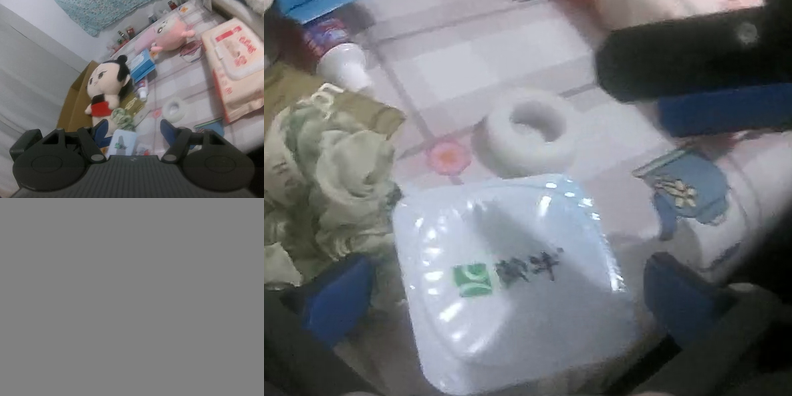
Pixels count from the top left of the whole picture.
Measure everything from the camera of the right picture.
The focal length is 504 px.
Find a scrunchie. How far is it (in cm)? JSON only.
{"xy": [310, 183], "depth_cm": 16.0}
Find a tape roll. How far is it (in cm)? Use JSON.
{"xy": [531, 132], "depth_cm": 25.8}
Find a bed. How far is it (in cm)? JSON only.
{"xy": [437, 50], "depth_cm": 28.6}
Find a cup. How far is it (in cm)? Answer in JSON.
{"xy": [510, 283], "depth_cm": 12.9}
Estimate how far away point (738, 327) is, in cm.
7.9
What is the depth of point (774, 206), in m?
0.263
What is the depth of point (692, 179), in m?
0.255
